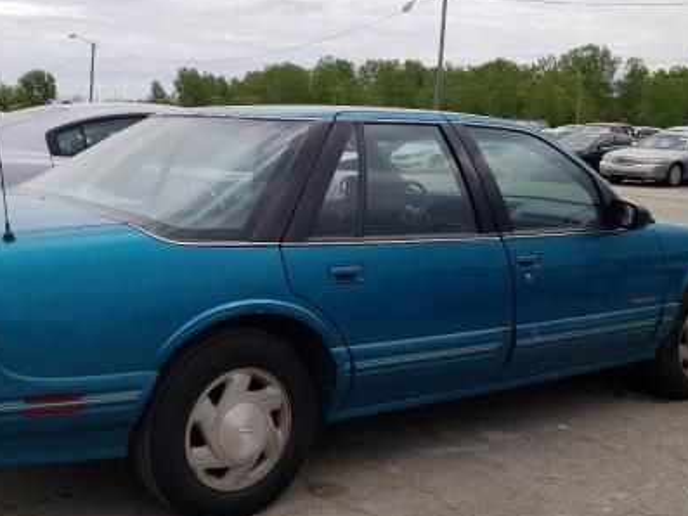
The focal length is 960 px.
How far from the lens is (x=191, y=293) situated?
3167mm

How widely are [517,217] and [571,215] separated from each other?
0.40 m

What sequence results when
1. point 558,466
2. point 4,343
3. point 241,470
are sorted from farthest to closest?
1. point 558,466
2. point 241,470
3. point 4,343

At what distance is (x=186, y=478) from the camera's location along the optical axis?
3.25 metres

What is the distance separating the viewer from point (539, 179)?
14.8 ft

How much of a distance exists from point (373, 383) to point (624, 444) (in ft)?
4.78

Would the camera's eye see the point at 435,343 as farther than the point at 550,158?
No

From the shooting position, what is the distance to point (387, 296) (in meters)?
3.70

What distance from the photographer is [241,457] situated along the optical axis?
337 centimetres

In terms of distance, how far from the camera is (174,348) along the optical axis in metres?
3.13

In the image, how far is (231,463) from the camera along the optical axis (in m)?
3.35

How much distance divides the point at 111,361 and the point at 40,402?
0.83 ft

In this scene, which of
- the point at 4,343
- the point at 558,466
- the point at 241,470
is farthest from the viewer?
the point at 558,466

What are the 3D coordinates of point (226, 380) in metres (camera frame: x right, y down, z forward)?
(-0.41, 0.42, 3.30)

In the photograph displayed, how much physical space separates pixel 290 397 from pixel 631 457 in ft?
5.70

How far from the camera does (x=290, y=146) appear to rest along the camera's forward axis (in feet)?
12.1

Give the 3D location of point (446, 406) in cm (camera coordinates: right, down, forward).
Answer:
(52, 76, 492)

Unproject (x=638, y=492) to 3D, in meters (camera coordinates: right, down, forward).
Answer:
(1.18, 0.95, 3.91)

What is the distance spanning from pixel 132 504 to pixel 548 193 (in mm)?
2330

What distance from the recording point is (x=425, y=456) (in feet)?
13.8

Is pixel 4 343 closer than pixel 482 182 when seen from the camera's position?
Yes

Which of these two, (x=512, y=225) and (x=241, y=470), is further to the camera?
(x=512, y=225)

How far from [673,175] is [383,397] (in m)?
23.8
